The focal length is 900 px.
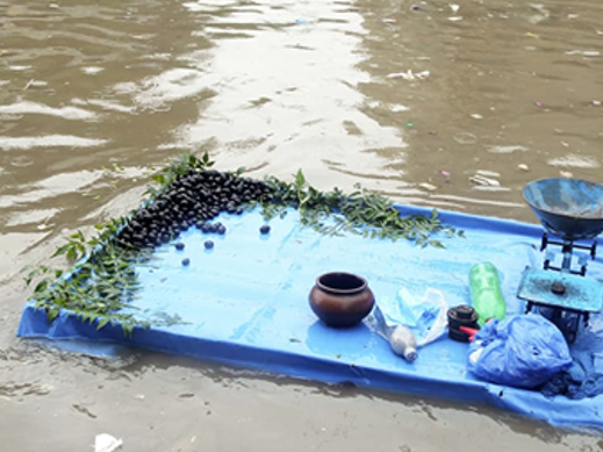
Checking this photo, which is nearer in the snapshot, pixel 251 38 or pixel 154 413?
pixel 154 413

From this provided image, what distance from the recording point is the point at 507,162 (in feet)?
17.8

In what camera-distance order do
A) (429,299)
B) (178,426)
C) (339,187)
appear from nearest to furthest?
(178,426) → (429,299) → (339,187)

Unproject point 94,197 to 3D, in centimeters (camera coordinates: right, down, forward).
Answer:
(-110, -16, 496)

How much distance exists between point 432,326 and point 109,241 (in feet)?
5.08

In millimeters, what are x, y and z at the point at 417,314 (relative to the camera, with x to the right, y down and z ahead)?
(481, 370, 3720)

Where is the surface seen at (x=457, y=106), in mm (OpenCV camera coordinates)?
(1103, -846, 6282)

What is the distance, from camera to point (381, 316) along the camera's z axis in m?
3.62

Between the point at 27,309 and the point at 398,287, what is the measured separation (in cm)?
153

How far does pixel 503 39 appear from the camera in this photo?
25.9 ft

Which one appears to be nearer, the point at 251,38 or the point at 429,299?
the point at 429,299

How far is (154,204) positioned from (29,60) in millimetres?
3037

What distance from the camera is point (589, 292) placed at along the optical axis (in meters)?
3.48

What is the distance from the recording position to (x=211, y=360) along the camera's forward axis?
3569mm

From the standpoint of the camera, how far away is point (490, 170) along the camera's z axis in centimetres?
534

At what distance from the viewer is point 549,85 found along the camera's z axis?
671 centimetres

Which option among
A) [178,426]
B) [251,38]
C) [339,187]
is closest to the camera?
[178,426]

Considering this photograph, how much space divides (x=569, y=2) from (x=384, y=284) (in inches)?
255

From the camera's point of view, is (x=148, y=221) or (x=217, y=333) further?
(x=148, y=221)

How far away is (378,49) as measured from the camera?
7603 mm

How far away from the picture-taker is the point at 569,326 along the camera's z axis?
3.54 metres

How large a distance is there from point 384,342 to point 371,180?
5.94 ft

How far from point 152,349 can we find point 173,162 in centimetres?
184
